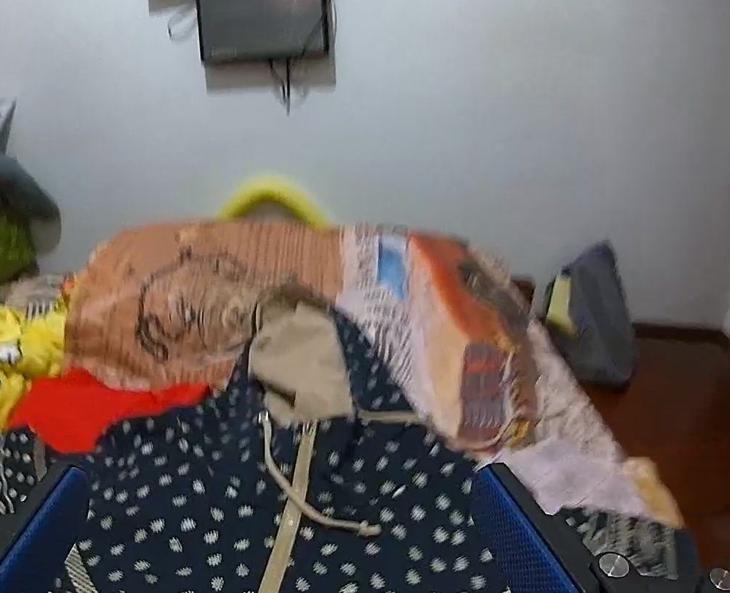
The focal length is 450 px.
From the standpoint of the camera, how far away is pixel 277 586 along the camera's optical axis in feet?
0.89

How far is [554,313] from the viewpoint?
1457 mm

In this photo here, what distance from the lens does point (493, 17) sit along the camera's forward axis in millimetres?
1220

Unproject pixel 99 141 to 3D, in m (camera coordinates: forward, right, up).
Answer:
(1.331, -0.904, 0.579)

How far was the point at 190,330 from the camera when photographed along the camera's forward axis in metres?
0.63

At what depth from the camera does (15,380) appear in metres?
0.45

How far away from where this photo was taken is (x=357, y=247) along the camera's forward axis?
2.614ft

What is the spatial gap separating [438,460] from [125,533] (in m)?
0.28

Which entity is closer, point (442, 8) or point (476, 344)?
point (476, 344)

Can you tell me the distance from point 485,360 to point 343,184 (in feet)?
3.26

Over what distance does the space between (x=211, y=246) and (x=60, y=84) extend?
1164 mm

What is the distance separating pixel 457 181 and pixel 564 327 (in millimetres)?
601

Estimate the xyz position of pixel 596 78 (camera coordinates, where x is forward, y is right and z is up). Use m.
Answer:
(1.299, 0.844, 0.763)

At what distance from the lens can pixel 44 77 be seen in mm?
1196

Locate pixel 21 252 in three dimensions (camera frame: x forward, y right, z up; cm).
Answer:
(135.3, -129.1, 20.5)

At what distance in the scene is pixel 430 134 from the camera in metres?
1.40

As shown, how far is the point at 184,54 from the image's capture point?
1.23 m

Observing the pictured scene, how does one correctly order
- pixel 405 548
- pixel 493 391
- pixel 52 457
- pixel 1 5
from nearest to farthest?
pixel 405 548 < pixel 52 457 < pixel 493 391 < pixel 1 5

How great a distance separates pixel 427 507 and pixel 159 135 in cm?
143.9

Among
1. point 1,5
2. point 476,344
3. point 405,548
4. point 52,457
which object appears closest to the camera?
point 405,548

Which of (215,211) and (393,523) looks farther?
(215,211)

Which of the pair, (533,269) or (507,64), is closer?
(507,64)

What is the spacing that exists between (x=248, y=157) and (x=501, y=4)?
100.2cm
